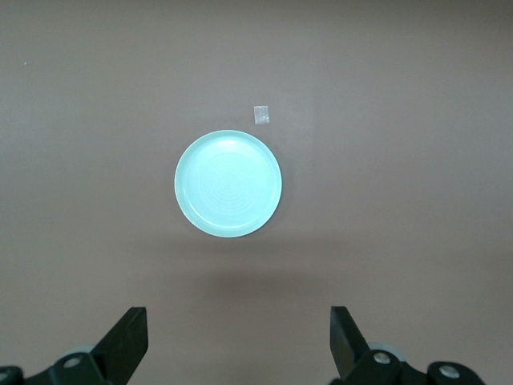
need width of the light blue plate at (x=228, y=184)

Something like 184 mm.

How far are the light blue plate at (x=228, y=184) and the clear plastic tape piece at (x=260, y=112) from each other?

Close to 135 mm.

